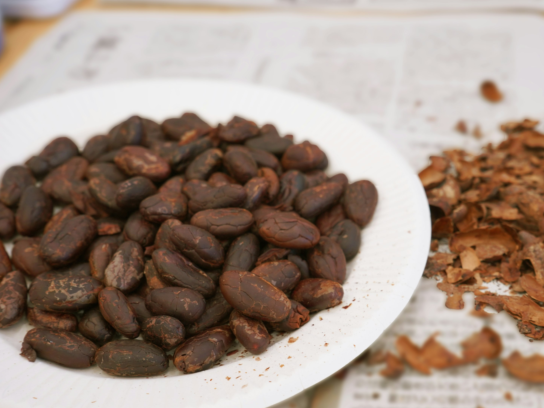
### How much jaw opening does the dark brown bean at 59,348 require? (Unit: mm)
10

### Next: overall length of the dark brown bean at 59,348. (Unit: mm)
22

